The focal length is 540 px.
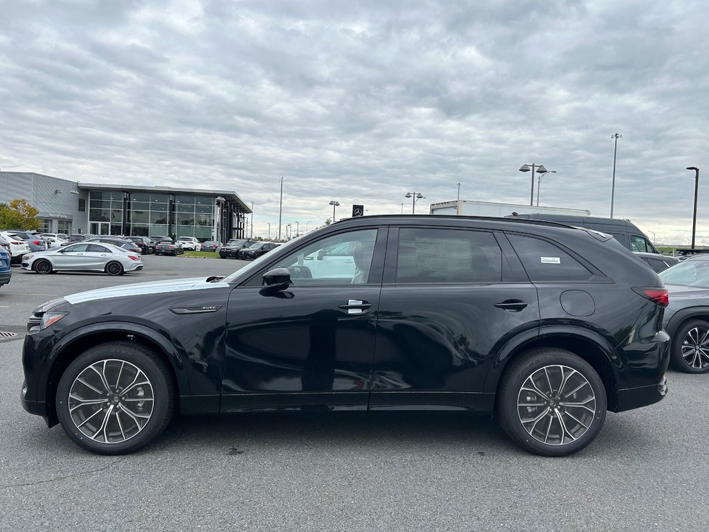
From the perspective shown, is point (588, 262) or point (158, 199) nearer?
point (588, 262)

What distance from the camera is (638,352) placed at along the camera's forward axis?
4016mm

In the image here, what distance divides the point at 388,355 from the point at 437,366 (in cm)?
37

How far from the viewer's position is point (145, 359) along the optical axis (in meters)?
3.77

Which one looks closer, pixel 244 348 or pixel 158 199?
pixel 244 348

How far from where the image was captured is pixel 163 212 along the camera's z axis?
255 ft

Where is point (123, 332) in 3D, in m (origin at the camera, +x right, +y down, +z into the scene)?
(-1.63, 0.47, 3.80)

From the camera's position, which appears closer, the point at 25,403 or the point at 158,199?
the point at 25,403

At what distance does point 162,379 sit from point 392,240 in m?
1.96

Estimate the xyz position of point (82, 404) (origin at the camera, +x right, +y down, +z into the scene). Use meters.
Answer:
(-1.92, 0.97, 3.78)

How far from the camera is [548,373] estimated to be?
156 inches

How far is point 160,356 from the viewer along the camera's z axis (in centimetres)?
386

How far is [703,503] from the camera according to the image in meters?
3.28

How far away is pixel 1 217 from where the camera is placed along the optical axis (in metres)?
56.1

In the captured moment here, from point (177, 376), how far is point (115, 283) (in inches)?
589

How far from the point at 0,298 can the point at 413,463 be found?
12662mm

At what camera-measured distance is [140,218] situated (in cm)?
7750

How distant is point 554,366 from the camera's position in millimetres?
3947

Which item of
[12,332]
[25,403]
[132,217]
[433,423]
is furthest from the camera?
[132,217]

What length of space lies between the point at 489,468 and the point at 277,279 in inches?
78.4

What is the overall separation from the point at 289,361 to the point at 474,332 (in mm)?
1356

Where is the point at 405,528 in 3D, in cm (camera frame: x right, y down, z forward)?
(27, 142, 290)

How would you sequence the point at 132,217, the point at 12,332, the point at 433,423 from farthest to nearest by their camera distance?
the point at 132,217
the point at 12,332
the point at 433,423
